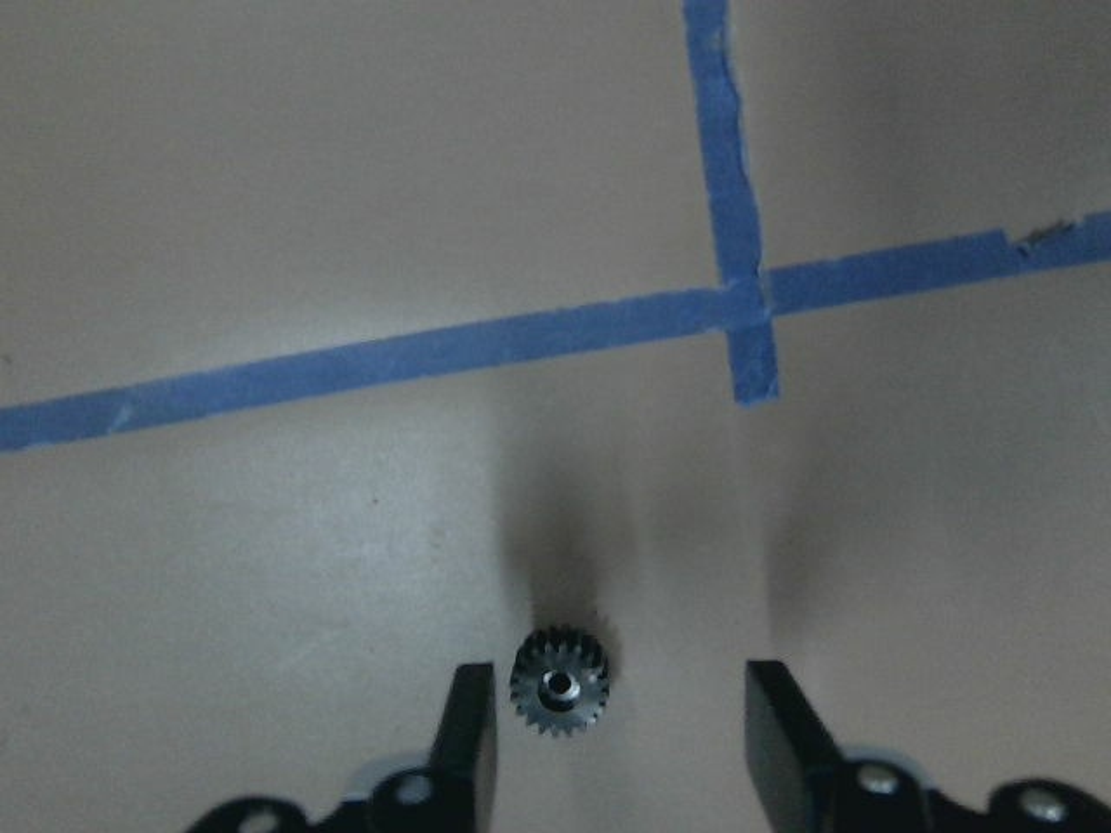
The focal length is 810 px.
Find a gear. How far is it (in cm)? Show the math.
Pixel: (561, 669)
Edge pixels: (559, 627), (559, 733)
Apparent size = 733 - 627 = 106 px
True size ~ 2.2 cm
Distance from the camera = focal length * true size / apparent size = 810 * 2.2 / 106 = 16.8 cm
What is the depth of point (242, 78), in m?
0.171
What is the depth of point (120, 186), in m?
0.175
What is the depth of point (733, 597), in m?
0.181
